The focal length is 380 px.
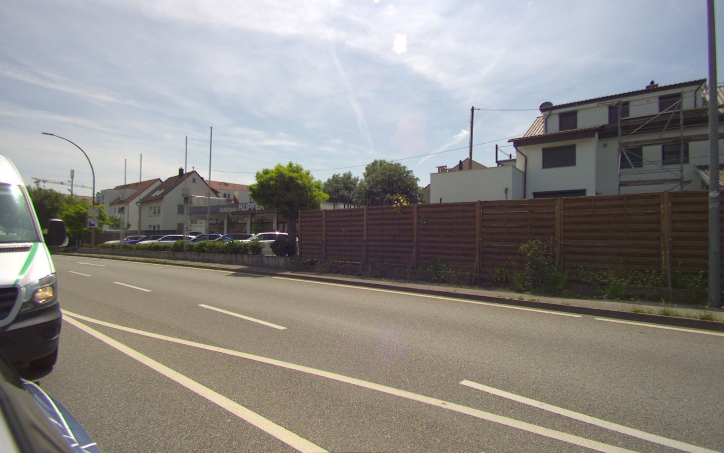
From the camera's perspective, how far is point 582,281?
312 inches

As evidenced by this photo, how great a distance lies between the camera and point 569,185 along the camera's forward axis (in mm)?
20954

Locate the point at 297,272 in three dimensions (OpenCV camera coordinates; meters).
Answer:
(-2.10, 1.64, 13.44)

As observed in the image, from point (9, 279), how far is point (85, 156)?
3588cm

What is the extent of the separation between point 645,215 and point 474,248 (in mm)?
3612

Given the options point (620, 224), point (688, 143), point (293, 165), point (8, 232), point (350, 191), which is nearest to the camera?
point (8, 232)

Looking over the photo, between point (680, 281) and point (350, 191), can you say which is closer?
point (680, 281)

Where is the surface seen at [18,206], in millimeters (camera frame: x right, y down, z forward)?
(-3975, -216, 4427)

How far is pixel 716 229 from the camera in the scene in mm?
6832

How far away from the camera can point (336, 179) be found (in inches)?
2405

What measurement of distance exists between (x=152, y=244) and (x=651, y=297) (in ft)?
99.5

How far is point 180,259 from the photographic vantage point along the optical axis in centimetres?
2117

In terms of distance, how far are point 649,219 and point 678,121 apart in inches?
656

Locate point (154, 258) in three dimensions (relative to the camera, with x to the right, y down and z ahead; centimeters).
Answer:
(-1255, 201, 2342)

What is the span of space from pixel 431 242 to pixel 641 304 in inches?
194

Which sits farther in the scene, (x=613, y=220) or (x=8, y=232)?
(x=613, y=220)

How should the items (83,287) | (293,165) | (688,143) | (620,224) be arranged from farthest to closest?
1. (688,143)
2. (293,165)
3. (83,287)
4. (620,224)

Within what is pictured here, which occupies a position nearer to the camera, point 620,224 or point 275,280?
point 620,224

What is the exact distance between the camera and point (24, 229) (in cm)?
494

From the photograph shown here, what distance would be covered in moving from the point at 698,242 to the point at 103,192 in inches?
3704

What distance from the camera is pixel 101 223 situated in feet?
119

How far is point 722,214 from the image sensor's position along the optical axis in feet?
21.1

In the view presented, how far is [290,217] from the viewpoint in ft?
52.5
